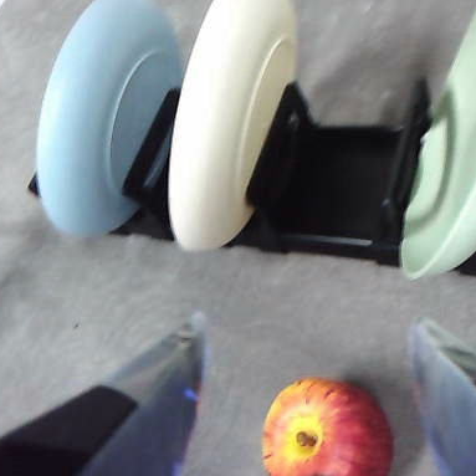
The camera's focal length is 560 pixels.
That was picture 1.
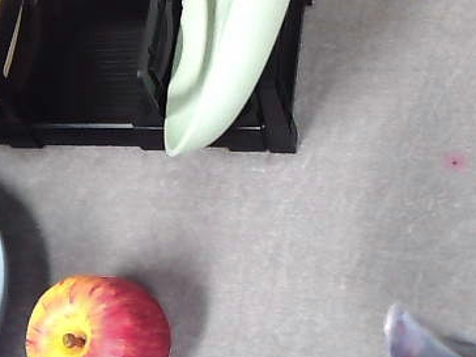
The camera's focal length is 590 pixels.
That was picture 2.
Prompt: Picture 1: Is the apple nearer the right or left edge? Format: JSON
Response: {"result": "right"}

